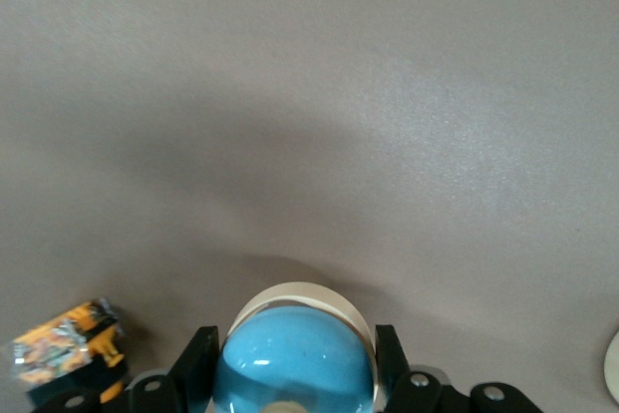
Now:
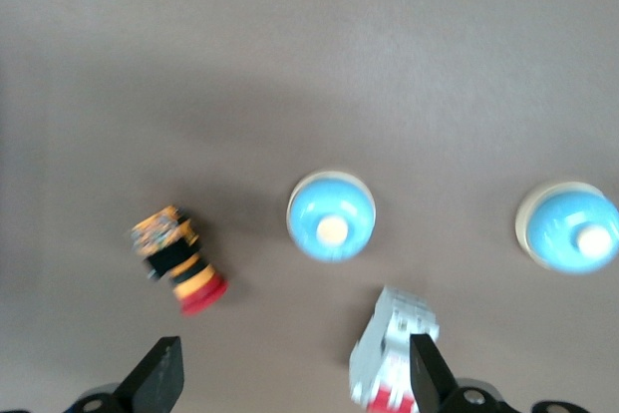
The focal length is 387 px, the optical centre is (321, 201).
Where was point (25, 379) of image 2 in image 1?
out of view
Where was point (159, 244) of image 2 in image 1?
[55, 370]
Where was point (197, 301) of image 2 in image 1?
out of view
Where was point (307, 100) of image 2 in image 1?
[307, 160]
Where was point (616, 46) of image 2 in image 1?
out of view
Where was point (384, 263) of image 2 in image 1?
hidden
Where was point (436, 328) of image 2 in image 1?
out of view
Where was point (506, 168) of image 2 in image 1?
[596, 279]
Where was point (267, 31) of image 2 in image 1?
[255, 57]
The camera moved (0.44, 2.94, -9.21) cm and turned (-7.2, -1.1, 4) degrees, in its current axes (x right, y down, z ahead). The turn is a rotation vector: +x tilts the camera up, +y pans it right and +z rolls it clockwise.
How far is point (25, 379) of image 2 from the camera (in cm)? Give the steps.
Same point in image 1: out of view, so can't triangulate
Estimated depth ~ 34.1 cm
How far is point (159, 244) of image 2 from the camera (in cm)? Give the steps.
Same point in image 1: (55, 370)
Lens distortion: small
Without the rotation = (55, 370) rotated by (7.2, 1.1, -4) degrees = (88, 330)
Disparity in y = 330 - 244 = 86 px
Pixels from centre = 330 - 201 = 129 px
Depth = (focal length * move down - pixels from centre * move ahead) / disparity = (387 * 2.94 - 129 * (-9.21)) / 86 = (1137.78 - (-1188.09)) / 86 = 2325.87 / 86 = 27.0 cm
